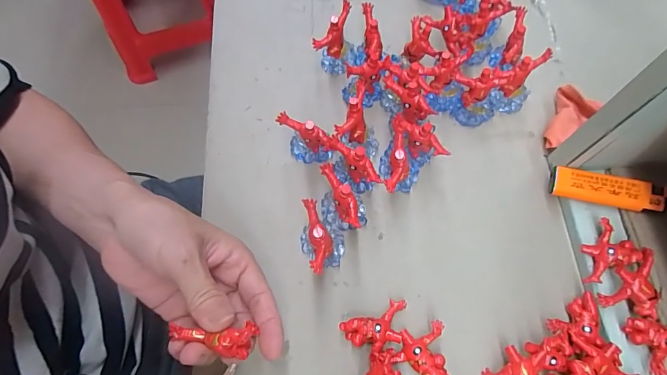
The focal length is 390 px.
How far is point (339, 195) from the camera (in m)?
0.286
